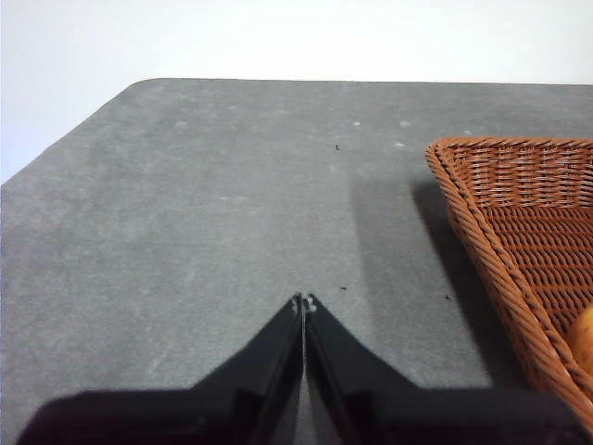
Prompt: Has the basket located at <519, 222> got more than 9 inches of space between it and the camera?
[A] Yes
[B] No
Response: [A] Yes

Prompt: Camera-to-surface at <231, 125> range?
[A] 38 inches
[B] 22 inches
Response: [B] 22 inches

Prompt: How far from the surface at <302, 423> is the basket located at <519, 222>?
[A] 10 inches
[B] 2 inches
[C] 5 inches
[D] 1 inch
Response: [A] 10 inches

Prompt: Which one is deeper in the image, the surface at <302, 423> or the surface at <98, 340>?
[A] the surface at <98, 340>
[B] the surface at <302, 423>
Response: [A] the surface at <98, 340>

Prompt: What is the distance between the camera and the surface at <239, 354>?
[A] 3 inches
[B] 4 inches
Response: [B] 4 inches

Prompt: What is the distance between the surface at <239, 354> and the surface at <20, 142>, measured point to point?
[A] 72 inches
[B] 34 inches
Response: [B] 34 inches

Prompt: Between the surface at <154, 223> and the surface at <20, 142>, which is nearer the lens?
[A] the surface at <154, 223>
[B] the surface at <20, 142>
Response: [A] the surface at <154, 223>

Prompt: Are the camera and the surface at <170, 228> more than 30 inches apart?
[A] Yes
[B] No
Response: [B] No

